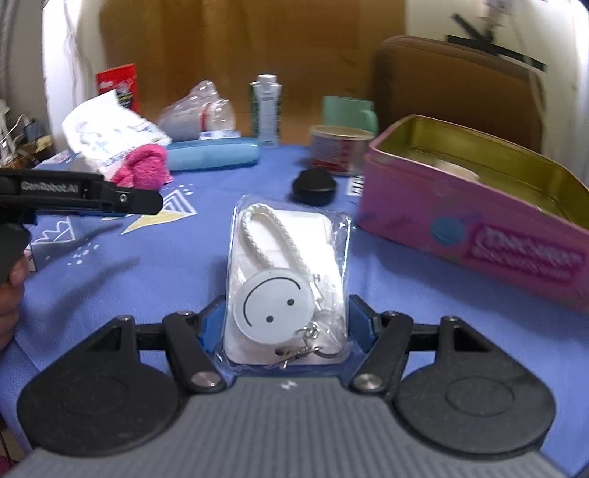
State how much farther from the camera point (x=321, y=4) is than the white bag seen at (x=110, y=136). Roughly is fine. Reply in plain English.
My estimate is 8cm.
How far away does the desk seen at (x=166, y=265) sit from the point where this was shot? Roughly is fine. Reply in plain English.
Depth: 19cm.
The pink tin seen at (x=475, y=228) is it farther from camera than point (x=311, y=36)? True or false?
False.
Has point (x=73, y=248) got more than 14cm of space between it and the camera? True or false?
True.
